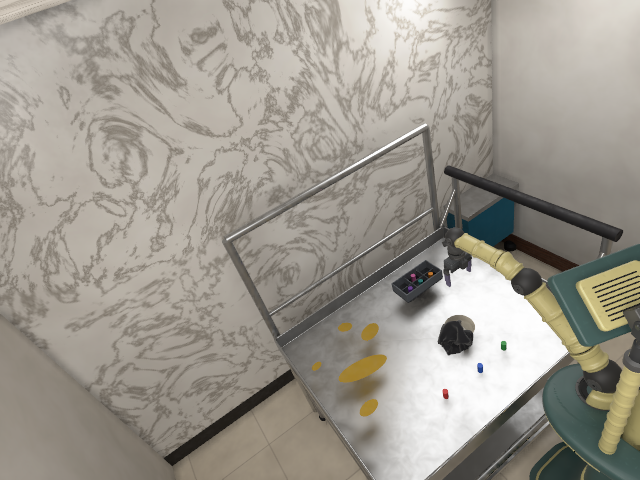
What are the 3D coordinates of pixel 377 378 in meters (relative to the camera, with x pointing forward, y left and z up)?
(2.015, -0.285, -0.687)

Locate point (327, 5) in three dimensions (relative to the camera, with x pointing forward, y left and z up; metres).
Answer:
(1.996, -0.037, 1.153)

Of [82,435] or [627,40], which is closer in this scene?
[82,435]

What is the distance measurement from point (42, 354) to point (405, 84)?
2428mm

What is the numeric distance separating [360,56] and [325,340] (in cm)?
157.5

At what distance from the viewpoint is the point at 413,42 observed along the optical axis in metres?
2.345

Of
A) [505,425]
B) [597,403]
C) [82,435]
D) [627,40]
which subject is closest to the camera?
[597,403]

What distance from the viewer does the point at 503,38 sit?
2572mm

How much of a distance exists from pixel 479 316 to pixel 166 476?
215.8 centimetres

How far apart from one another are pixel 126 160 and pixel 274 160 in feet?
2.404

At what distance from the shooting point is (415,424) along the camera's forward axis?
1794mm

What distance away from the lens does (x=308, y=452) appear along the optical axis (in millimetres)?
2600

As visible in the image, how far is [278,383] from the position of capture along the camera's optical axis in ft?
9.775

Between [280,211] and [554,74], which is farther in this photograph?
[554,74]

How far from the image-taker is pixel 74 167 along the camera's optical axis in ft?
5.673

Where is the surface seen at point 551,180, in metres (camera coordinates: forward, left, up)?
(2.820, -1.607, 0.413)

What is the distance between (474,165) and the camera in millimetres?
3095

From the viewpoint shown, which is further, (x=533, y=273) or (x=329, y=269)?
(x=329, y=269)

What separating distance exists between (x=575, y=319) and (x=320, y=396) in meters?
1.336

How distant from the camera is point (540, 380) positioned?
1.717 metres

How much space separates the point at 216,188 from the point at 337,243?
93.4cm

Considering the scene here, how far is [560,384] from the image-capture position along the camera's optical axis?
1495mm

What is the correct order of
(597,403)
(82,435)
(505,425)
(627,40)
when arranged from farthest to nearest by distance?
1. (505,425)
2. (627,40)
3. (82,435)
4. (597,403)
